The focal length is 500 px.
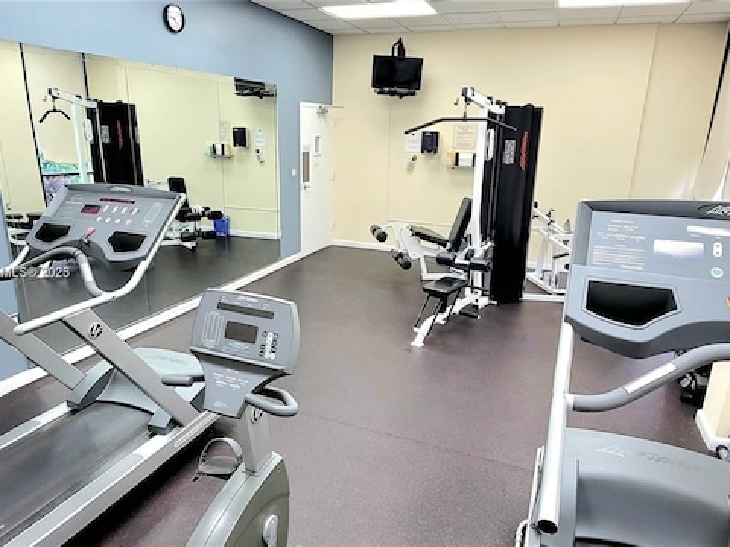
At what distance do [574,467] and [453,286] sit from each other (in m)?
2.68

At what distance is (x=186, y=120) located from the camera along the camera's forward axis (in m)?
4.77

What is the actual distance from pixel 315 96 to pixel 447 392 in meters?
4.66

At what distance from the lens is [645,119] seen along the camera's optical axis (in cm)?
588

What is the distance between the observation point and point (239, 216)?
5882 mm

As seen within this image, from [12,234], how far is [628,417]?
4.03 metres

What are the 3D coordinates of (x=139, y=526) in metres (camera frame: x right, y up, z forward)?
(-0.98, -1.10, 2.16)

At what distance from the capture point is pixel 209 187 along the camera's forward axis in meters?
5.31

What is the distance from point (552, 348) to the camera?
4.13 metres

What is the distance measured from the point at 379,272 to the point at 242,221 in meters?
1.78

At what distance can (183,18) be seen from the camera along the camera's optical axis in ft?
14.0

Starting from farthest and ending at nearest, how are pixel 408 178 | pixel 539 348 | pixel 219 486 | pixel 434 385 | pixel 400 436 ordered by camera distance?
pixel 408 178, pixel 539 348, pixel 434 385, pixel 400 436, pixel 219 486

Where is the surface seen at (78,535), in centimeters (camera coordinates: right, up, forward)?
(-120, -110, 208)

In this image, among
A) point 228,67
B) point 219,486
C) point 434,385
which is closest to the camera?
point 219,486

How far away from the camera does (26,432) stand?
8.02ft

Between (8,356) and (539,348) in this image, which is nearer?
(8,356)

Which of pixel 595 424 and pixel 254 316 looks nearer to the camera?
pixel 254 316

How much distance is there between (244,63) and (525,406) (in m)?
4.24

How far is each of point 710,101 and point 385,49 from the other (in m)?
3.91

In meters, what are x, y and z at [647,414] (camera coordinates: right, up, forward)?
(1.79, -0.89, 3.17)

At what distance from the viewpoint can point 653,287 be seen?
138cm

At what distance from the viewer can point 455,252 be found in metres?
4.66

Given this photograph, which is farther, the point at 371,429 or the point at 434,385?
the point at 434,385
